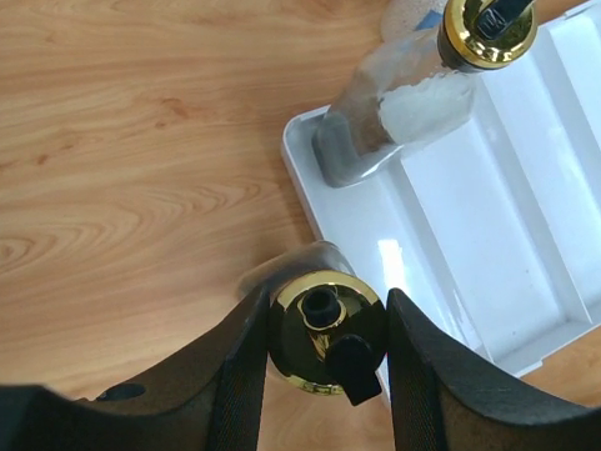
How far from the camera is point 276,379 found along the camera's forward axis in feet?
1.37

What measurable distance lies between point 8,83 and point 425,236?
366 millimetres

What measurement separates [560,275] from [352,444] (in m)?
0.24

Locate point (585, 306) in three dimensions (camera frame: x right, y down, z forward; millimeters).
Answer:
(254, 72, 415)

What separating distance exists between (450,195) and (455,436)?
0.40 m

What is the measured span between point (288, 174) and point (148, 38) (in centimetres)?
16.4

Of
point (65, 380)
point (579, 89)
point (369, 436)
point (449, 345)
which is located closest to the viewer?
point (449, 345)

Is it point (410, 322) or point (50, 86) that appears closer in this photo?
point (410, 322)

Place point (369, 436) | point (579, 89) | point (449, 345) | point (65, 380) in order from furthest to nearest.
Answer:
point (579, 89)
point (369, 436)
point (65, 380)
point (449, 345)

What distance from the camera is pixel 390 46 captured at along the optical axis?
23.9cm

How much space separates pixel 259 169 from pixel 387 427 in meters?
0.25

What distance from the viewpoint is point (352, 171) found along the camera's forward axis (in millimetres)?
351

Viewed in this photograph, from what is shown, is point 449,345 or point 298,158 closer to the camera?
point 449,345

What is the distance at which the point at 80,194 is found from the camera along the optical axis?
40.6 centimetres

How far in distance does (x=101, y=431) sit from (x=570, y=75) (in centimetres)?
49.7

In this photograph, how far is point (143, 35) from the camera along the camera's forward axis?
0.42 m

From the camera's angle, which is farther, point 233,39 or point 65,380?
point 233,39

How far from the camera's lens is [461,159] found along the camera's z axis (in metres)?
0.44

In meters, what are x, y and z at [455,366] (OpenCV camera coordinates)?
(0.027, 0.025, 0.084)

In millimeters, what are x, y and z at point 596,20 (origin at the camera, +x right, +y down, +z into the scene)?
(293, -203, 462)

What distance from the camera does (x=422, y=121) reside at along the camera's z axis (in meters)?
0.24

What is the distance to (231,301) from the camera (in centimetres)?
41.6

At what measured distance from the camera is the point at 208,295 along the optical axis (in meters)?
0.41
